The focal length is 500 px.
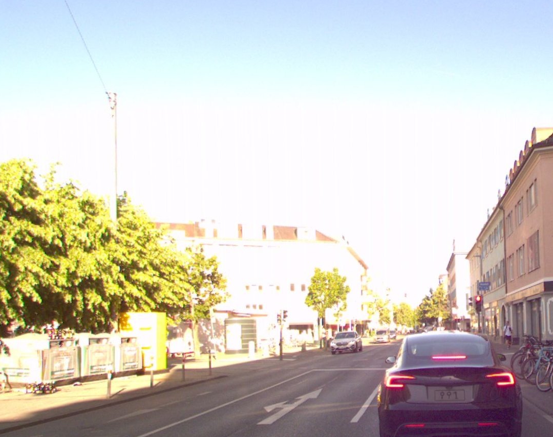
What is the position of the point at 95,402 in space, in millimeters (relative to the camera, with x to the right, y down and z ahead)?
(-4289, 4550, 13442)

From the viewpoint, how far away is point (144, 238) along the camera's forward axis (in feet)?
75.8

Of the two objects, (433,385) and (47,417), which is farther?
(47,417)

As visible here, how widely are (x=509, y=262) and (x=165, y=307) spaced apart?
24852 mm

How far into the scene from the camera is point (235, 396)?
41.7ft

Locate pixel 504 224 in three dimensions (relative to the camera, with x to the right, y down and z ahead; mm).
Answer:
(17964, -23, 37223)

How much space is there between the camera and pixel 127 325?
21593 mm

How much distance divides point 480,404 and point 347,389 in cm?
736

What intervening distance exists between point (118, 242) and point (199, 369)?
6.06m

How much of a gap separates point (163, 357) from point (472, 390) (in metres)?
18.2

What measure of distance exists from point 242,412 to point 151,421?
1.58m

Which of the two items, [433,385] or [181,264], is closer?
[433,385]

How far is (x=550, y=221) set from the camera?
80.8 feet

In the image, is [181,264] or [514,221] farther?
[514,221]

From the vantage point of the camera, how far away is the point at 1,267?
16.6 m

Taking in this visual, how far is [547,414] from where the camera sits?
22.7 feet

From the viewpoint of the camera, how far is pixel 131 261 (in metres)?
22.0

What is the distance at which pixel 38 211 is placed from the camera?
18158mm

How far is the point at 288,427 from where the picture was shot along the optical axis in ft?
25.2

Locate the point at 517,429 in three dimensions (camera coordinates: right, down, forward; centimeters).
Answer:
(295, 253, 536)

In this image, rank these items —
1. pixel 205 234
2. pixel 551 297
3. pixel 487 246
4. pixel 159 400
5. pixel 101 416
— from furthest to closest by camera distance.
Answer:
pixel 205 234 > pixel 487 246 > pixel 551 297 > pixel 159 400 > pixel 101 416

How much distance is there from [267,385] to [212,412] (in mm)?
4939

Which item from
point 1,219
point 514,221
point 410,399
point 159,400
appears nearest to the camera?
point 410,399
